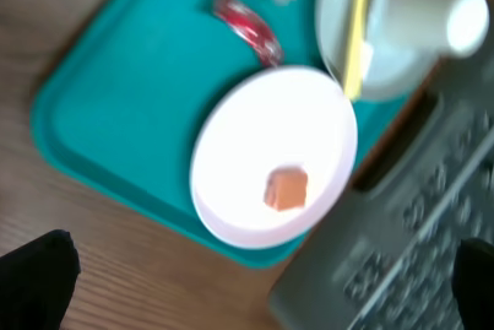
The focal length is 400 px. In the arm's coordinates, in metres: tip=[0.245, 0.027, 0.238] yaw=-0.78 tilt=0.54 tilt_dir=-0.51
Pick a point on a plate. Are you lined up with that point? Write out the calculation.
Plate: at (282, 123)
Going straight down, the gripper lands at: (98, 64)
Error right in the picture: about 0.162 m
Error up in the picture: about -0.073 m
Picture right, in the arm's axes = (cos(yaw), sin(yaw)) = (cos(-0.78), sin(-0.78)) = (0.711, -0.703)
Picture up, in the arm's axes = (-sin(yaw), cos(yaw)) = (0.703, 0.711)
Move = error right * picture right + error up * picture up = 0.162 * (0.711, -0.703) + (-0.073) * (0.703, 0.711) = (0.064, -0.166) m
Goal = tip + move = (0.245, 0.027) + (0.064, -0.166) = (0.309, -0.139) m
Distance to move = sqrt(0.064^2 + (-0.166)^2) = 0.178 m
Lined up (within 0.02 m)? 0.178 >= 0.02, so no
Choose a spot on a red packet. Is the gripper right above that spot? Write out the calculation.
Red packet: at (247, 23)
Going straight down, the gripper lands at: (98, 64)
Error right in the picture: about 0.119 m
Error up in the picture: about 0.026 m
Picture right, in the arm's axes = (cos(yaw), sin(yaw)) = (cos(-0.78), sin(-0.78)) = (0.711, -0.703)
Picture up, in the arm's axes = (-sin(yaw), cos(yaw)) = (0.703, 0.711)
Move = error right * picture right + error up * picture up = 0.119 * (0.711, -0.703) + 0.026 * (0.703, 0.711) = (0.103, -0.065) m
Goal = tip + move = (0.245, 0.027) + (0.103, -0.065) = (0.348, -0.038) m
Distance to move = sqrt(0.103^2 + (-0.065)^2) = 0.122 m
Lined up (within 0.02 m)? 0.122 >= 0.02, so no
